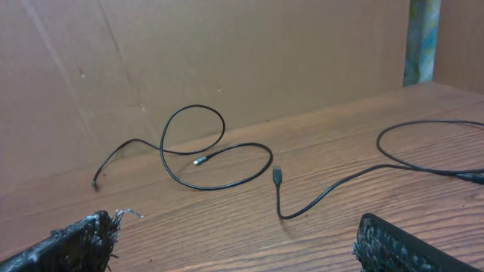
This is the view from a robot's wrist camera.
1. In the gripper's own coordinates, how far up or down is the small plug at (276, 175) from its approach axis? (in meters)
Down 0.165 meters.
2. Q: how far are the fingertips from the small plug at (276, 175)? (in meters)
0.330 meters.
